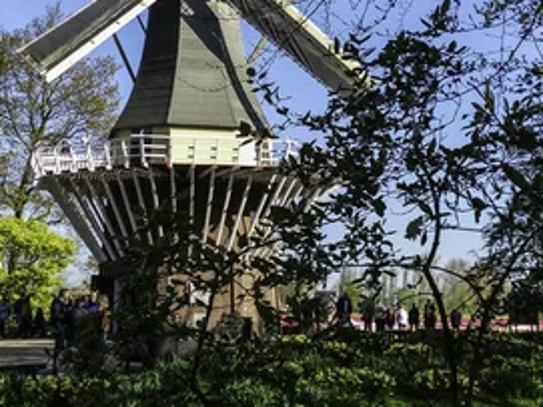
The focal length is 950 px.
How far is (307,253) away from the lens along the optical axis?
2.89 m

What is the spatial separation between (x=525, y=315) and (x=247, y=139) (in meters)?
1.17

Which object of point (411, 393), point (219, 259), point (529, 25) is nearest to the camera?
point (219, 259)

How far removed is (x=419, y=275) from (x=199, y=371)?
0.75 m

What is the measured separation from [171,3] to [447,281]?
69.4ft

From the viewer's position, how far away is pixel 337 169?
2.79m

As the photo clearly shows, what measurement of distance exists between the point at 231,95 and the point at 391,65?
758 inches

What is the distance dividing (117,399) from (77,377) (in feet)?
0.76

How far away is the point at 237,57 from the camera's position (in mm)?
23326

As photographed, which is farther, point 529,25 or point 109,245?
point 109,245

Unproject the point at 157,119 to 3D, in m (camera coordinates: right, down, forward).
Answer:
(-2.66, -1.97, 22.19)

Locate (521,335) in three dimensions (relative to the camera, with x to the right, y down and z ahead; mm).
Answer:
(908, 477, 3478)

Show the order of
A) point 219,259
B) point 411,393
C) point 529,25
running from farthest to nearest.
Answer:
point 529,25, point 411,393, point 219,259

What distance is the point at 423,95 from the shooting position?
9.22 feet

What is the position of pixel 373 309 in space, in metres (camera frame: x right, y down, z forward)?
(0.30, 0.31, 2.83)

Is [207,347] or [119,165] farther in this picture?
[119,165]

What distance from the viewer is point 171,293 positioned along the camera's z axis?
2756 mm

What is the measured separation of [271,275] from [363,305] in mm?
297

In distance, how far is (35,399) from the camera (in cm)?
1021

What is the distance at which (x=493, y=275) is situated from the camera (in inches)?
108

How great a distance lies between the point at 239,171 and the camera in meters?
18.4

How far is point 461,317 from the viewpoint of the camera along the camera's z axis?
3.02 meters

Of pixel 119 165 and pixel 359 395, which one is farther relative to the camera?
pixel 119 165
